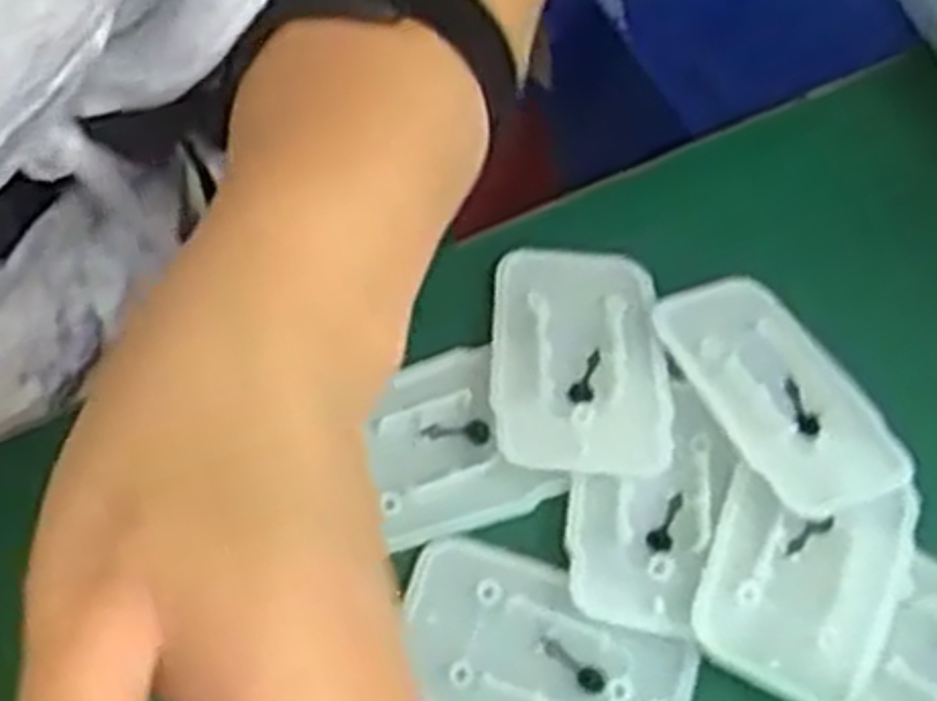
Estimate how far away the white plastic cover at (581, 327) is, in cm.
33.8
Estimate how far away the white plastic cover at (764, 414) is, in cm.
33.4
